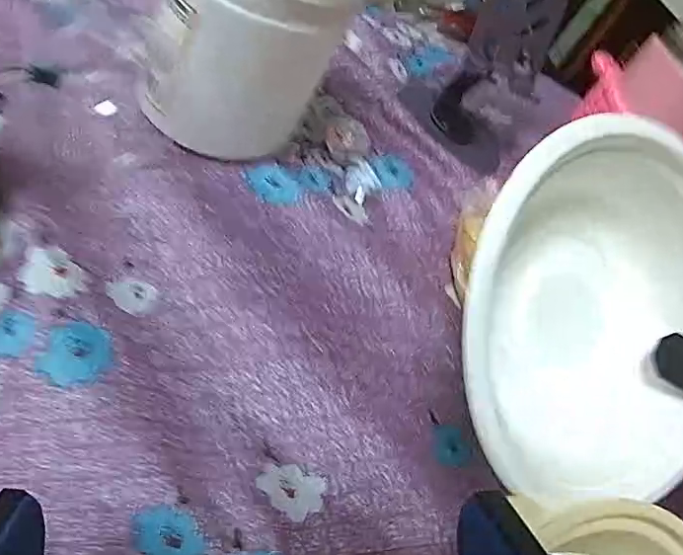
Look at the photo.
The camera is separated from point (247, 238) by 0.259m.
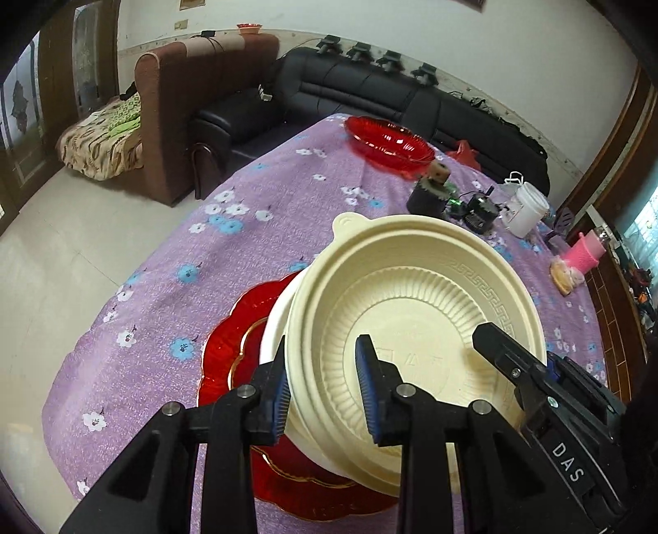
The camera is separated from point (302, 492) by 0.125m.
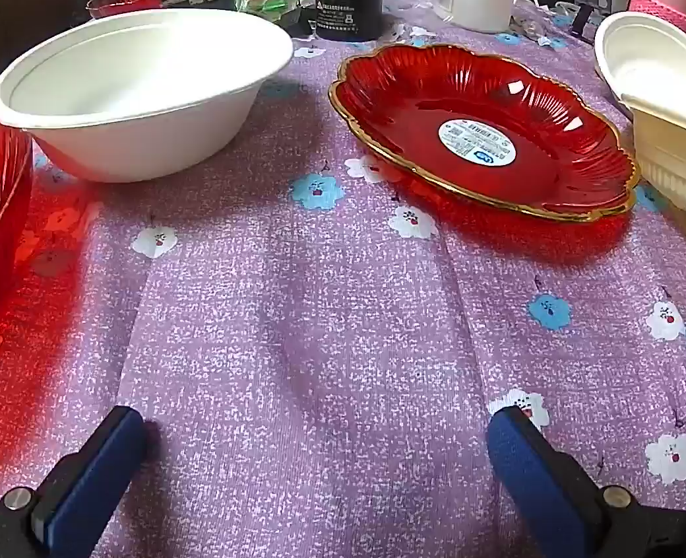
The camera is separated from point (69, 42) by 0.167m.
